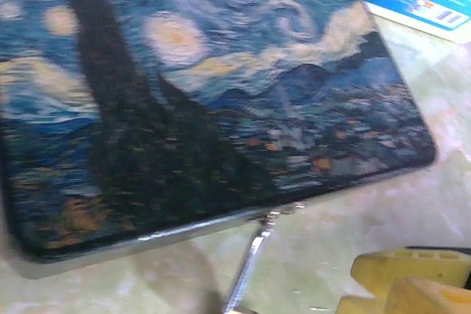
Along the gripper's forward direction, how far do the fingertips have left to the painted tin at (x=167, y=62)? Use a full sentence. The forward offset of the painted tin at (x=167, y=62) from the gripper's fingertips along the approach axis is 111 millimetres.
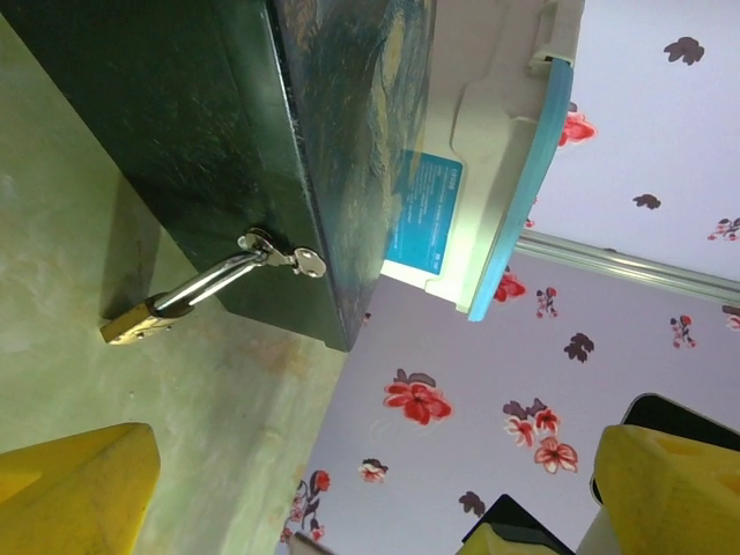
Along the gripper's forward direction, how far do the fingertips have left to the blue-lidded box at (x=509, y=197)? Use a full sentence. The forward offset of the blue-lidded box at (x=509, y=197) from the gripper's fingertips along the approach axis is 311 millimetres.
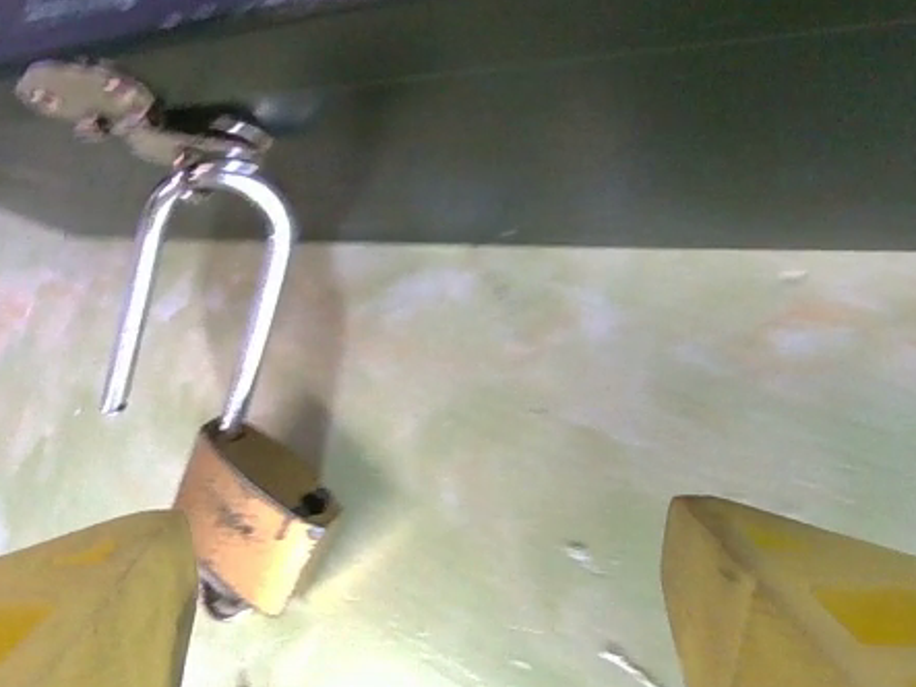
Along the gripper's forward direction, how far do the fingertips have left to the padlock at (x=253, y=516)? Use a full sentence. The forward offset of the padlock at (x=253, y=516) from the gripper's fingertips along the approach axis is 39 millimetres.
